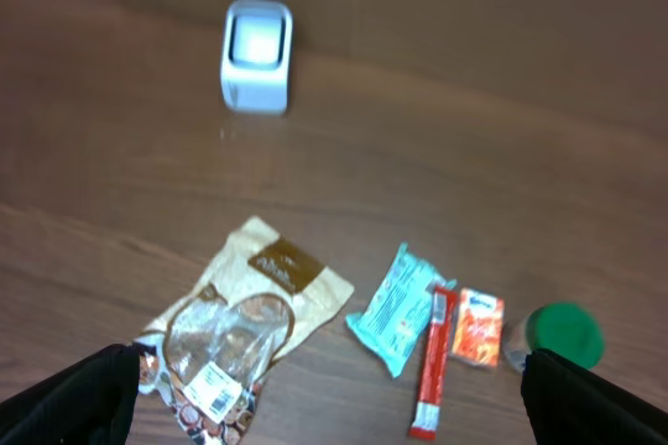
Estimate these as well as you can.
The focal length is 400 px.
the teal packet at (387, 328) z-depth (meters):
0.44
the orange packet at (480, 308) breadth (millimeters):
52
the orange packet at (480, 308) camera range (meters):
0.45
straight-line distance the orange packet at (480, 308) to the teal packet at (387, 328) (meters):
0.11
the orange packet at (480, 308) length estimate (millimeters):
79
